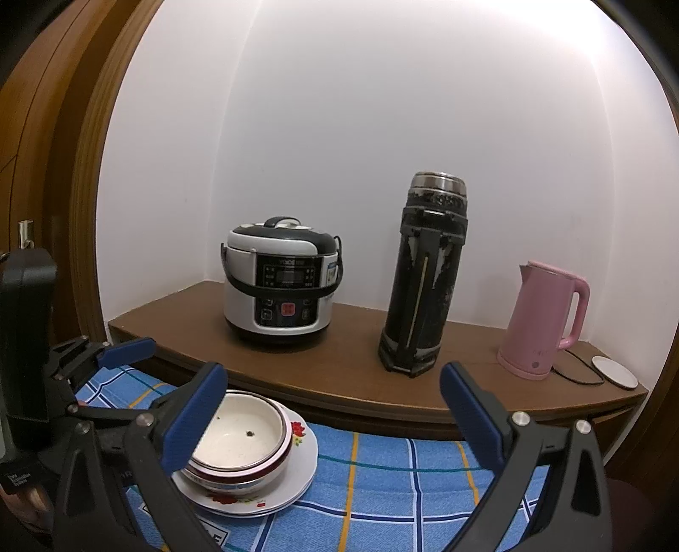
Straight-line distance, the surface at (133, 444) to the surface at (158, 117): 64.9cm.
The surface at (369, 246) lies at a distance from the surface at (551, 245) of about 58.8cm.
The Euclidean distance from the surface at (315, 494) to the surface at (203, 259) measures 73.3cm.
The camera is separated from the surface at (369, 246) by 68.5cm.
